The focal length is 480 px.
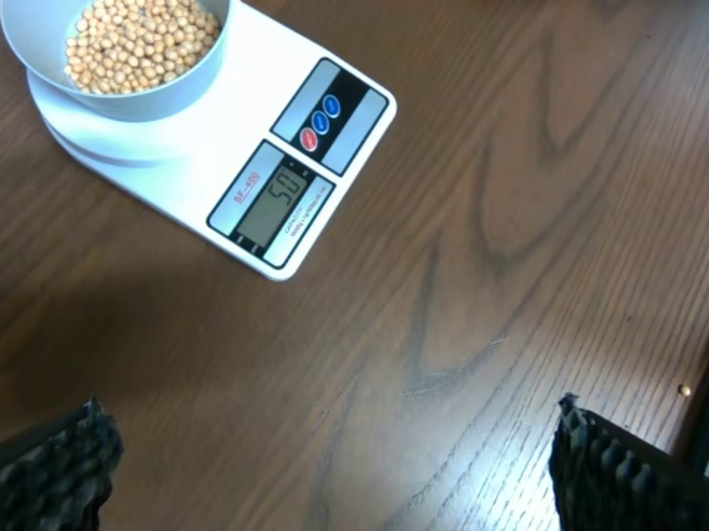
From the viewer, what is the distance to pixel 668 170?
1.173 ft

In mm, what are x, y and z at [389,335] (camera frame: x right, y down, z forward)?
(22, 45, 306)

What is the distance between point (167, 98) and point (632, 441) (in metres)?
0.258

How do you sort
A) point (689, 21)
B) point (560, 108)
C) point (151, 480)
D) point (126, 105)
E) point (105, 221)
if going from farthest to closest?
1. point (689, 21)
2. point (560, 108)
3. point (105, 221)
4. point (151, 480)
5. point (126, 105)

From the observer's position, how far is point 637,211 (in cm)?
34.7

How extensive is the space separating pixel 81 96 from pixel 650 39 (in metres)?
0.413

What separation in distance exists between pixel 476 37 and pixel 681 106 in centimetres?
16.7

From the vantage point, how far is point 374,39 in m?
0.358

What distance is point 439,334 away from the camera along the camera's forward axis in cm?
31.0

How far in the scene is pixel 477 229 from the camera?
330 mm

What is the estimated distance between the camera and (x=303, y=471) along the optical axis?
28.2 centimetres

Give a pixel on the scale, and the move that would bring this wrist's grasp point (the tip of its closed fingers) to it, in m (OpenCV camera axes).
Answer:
(293, 148), offset (-0.036, -0.110, 0.214)

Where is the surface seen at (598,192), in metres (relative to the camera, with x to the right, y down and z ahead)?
(0.175, -0.052, 0.347)

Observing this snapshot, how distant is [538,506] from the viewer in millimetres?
292

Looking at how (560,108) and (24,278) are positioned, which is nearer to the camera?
(24,278)

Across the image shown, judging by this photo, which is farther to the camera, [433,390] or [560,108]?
[560,108]

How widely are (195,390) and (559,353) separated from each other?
0.231 metres

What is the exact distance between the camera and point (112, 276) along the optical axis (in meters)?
0.296
